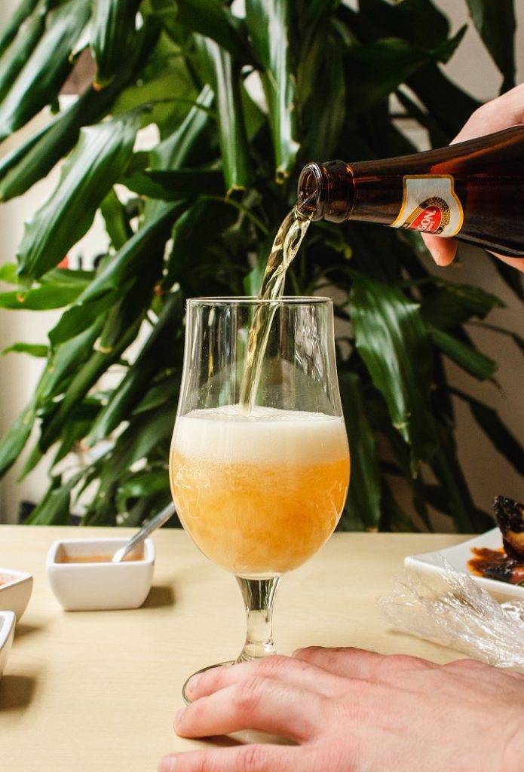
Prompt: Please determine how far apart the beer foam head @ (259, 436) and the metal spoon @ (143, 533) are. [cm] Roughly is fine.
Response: 19 cm

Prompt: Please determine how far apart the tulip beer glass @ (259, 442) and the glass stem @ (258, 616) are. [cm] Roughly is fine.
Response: 9 cm

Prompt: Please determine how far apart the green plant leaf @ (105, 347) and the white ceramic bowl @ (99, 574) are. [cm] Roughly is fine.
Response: 40 cm

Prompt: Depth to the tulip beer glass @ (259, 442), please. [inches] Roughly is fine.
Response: 22 in

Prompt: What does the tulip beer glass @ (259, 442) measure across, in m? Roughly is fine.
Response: 0.08 m

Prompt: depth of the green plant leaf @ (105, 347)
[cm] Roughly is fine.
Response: 105 cm

